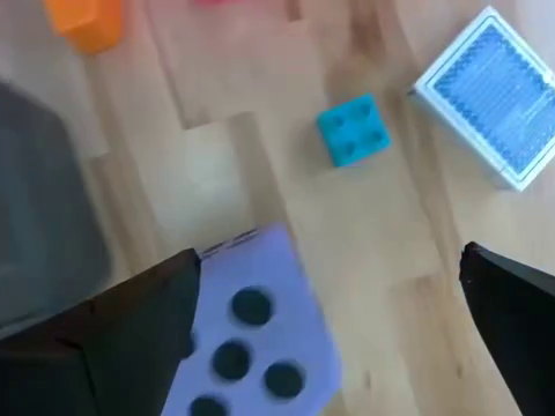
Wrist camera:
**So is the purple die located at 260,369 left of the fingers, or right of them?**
left

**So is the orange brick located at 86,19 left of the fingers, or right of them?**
left

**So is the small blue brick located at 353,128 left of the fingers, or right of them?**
right

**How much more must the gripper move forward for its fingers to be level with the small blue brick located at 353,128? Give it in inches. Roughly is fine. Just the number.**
4

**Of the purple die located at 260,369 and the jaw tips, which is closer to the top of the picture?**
the jaw tips

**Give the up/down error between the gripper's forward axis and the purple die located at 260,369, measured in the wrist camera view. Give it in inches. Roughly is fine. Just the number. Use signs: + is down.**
2

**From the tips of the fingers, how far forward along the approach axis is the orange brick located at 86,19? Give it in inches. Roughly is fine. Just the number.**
4

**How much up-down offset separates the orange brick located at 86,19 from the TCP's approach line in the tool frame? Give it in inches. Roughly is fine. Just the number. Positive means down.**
-3

